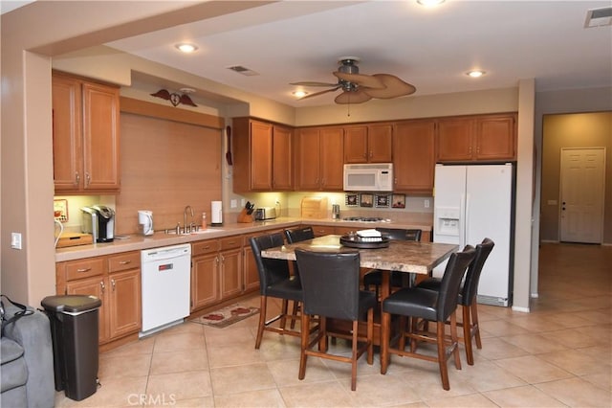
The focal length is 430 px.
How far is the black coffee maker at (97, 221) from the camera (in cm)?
372.9
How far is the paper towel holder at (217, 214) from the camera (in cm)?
528.9
